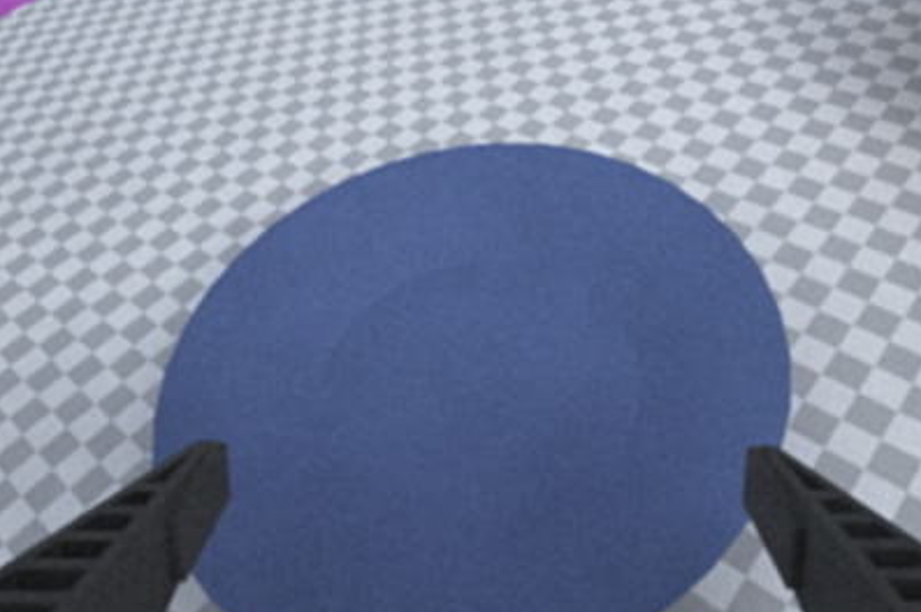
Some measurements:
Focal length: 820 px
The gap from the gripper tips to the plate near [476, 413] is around 6.1 centimeters.
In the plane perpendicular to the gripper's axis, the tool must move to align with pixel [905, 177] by 12.4 centimeters right and 3.0 centimeters up.
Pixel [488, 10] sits 24.7 centimeters from the gripper's fingertips.
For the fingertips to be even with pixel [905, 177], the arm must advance 11.2 centimeters.
